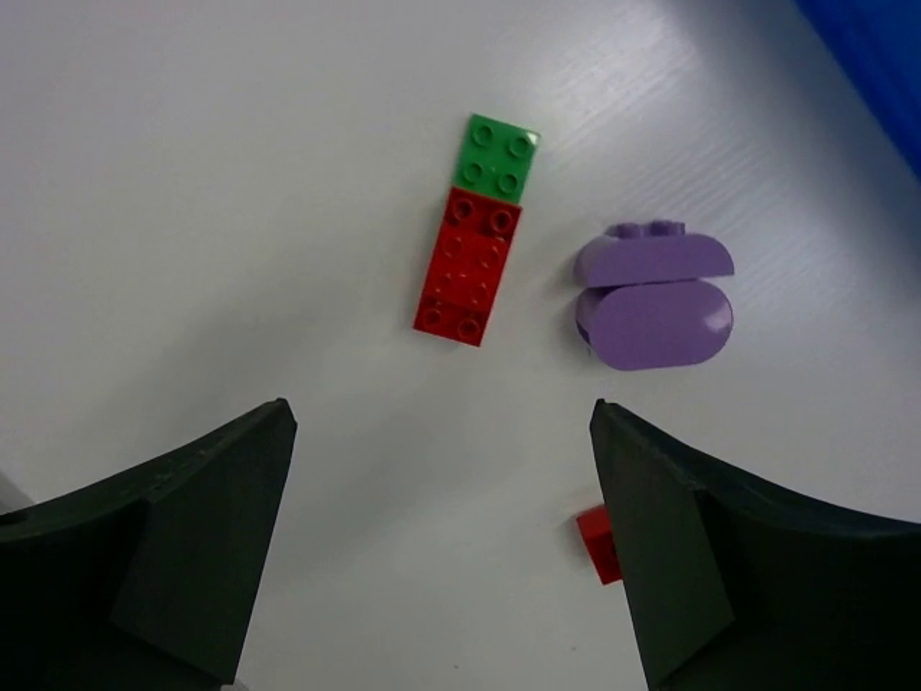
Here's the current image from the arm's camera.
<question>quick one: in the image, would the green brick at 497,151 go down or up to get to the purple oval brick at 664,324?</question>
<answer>down</answer>
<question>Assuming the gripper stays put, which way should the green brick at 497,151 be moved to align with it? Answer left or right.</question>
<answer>left</answer>
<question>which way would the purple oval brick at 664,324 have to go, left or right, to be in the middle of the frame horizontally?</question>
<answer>left</answer>
